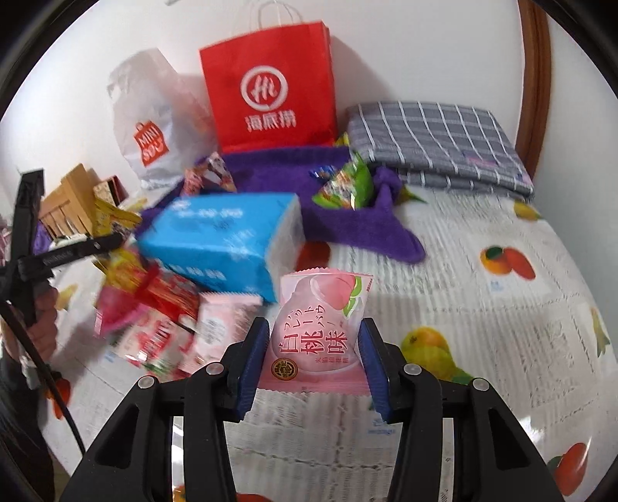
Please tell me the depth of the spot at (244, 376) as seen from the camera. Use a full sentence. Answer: The distance between the camera and the spot at (244, 376) comes out to 2.9in.
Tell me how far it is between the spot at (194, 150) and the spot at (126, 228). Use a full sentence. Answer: The direct distance between the spot at (194, 150) and the spot at (126, 228) works out to 10.6in.
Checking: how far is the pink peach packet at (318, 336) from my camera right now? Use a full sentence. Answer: The camera is separated from the pink peach packet at (318, 336) by 4.0in.
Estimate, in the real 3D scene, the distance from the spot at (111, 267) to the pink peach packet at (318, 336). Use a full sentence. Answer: The vector from the spot at (111, 267) to the pink peach packet at (318, 336) has a length of 8.0in.
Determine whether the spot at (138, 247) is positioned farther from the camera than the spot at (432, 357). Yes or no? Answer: yes
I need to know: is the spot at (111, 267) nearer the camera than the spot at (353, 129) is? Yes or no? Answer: yes
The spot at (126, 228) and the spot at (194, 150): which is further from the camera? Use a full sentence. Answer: Depth comparison of the spot at (126, 228) and the spot at (194, 150): the farther is the spot at (194, 150).
